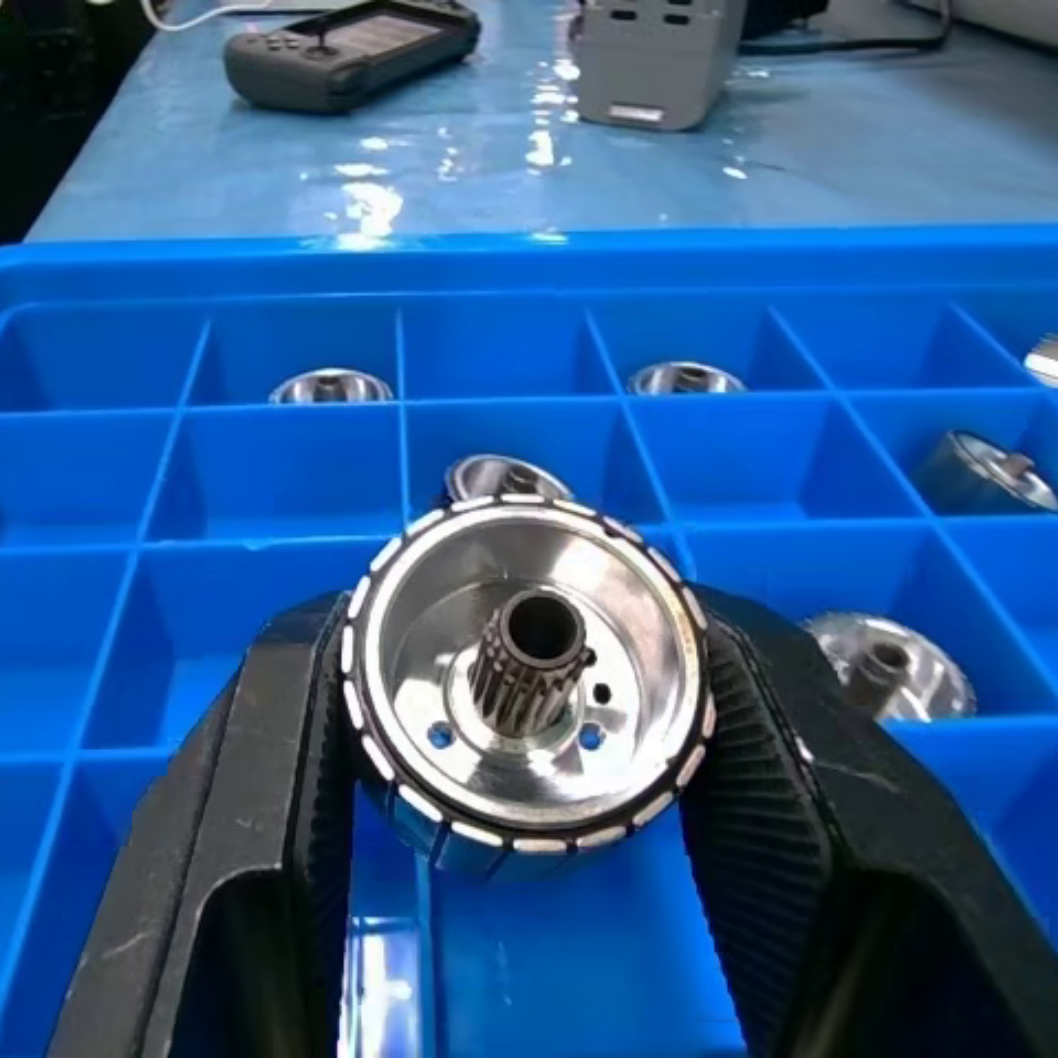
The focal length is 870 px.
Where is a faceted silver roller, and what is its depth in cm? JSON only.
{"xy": [525, 671], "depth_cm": 7.7}
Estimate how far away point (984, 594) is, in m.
0.155
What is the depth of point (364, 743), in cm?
7.6
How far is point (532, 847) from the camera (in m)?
0.073
